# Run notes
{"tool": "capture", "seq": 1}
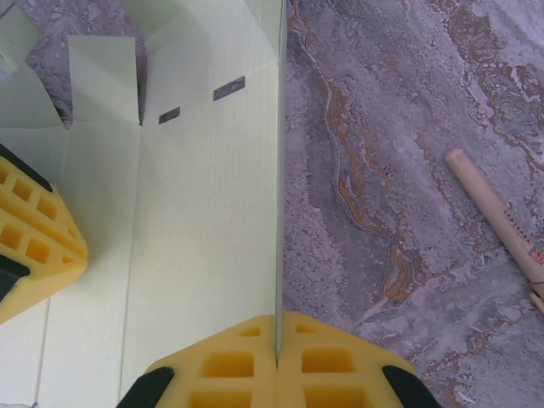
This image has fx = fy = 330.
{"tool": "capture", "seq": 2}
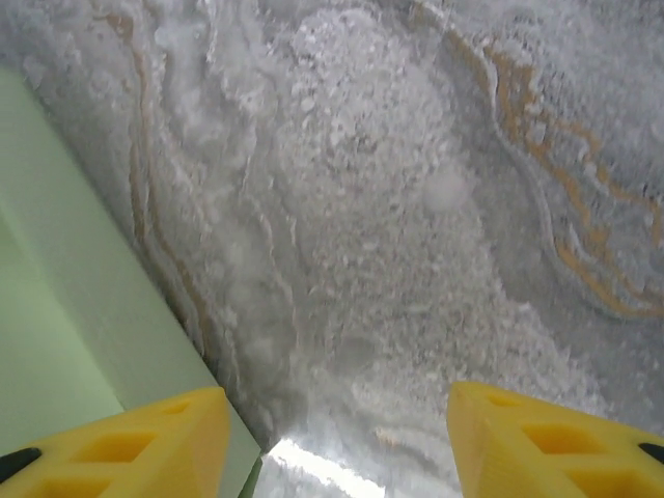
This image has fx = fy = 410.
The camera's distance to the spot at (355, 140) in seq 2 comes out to 118 millimeters.
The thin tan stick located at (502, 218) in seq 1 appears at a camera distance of 172 millimeters.
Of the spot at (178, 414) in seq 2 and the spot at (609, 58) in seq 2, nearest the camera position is the spot at (178, 414) in seq 2.
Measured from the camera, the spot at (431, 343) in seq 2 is 119 millimeters away.
